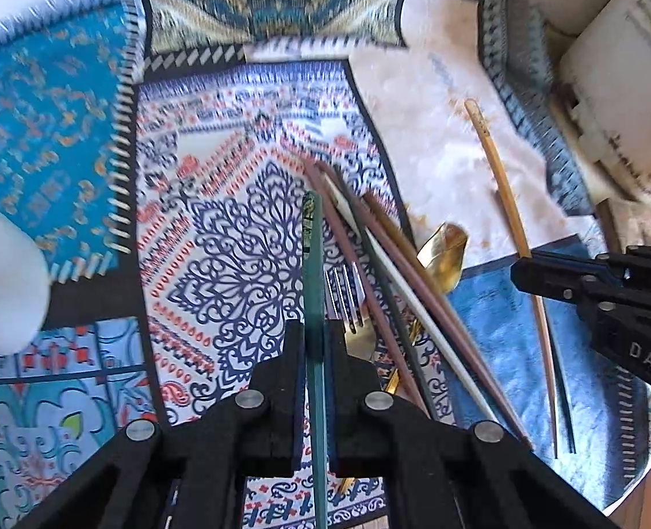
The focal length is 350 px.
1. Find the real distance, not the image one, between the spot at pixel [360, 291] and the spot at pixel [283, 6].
roughly 26.3 centimetres
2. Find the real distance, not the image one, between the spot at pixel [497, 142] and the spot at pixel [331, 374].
roughly 27.4 centimetres
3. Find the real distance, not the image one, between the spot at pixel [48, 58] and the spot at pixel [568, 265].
roughly 42.4 centimetres
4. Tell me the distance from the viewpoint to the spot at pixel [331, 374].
Maybe 9.2 centimetres.
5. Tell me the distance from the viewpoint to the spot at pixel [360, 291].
Somewhere near 21.2 centimetres.
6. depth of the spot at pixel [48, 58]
Maybe 20.7 centimetres.
